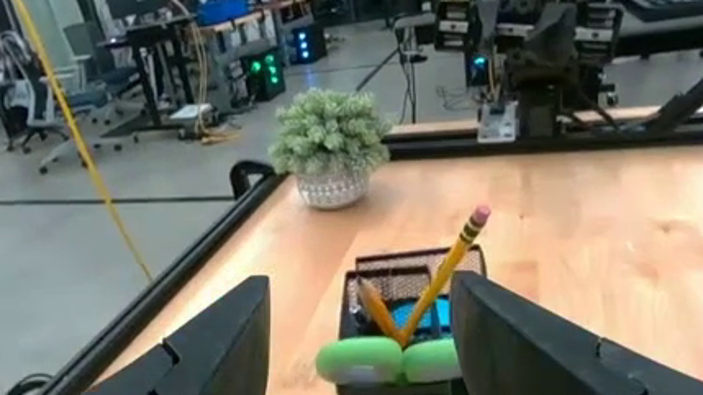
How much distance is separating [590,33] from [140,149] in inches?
181.14

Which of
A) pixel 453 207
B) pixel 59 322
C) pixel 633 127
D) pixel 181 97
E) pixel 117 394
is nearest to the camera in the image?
pixel 117 394

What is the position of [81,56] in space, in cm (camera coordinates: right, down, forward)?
(-269.2, -140.4, 505.1)

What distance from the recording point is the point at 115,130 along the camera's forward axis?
203.02 inches

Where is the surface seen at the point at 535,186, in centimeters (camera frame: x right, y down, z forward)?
(22.0, -1.4, 66.3)

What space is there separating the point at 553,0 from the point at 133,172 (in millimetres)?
3953

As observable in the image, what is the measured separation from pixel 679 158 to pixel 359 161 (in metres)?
0.386

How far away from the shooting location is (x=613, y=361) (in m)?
0.070

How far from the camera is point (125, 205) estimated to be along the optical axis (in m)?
3.387

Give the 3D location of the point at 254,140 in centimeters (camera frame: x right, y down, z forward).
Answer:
(-80.4, -47.2, 432.6)

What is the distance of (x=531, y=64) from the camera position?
701mm

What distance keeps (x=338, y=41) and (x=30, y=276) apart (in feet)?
13.364

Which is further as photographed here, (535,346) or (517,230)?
(517,230)

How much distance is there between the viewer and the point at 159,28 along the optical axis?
444.3 centimetres

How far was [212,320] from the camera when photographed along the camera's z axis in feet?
0.261

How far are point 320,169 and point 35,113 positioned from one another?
15.898ft

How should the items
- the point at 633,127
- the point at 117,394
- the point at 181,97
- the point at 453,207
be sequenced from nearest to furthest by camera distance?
the point at 117,394
the point at 453,207
the point at 633,127
the point at 181,97

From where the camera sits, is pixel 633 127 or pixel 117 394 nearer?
pixel 117 394

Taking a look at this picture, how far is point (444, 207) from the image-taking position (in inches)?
25.23

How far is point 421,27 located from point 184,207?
2348 millimetres

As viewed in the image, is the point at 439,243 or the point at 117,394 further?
the point at 439,243

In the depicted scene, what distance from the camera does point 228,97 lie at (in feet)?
16.716

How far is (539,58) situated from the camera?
20.87 inches
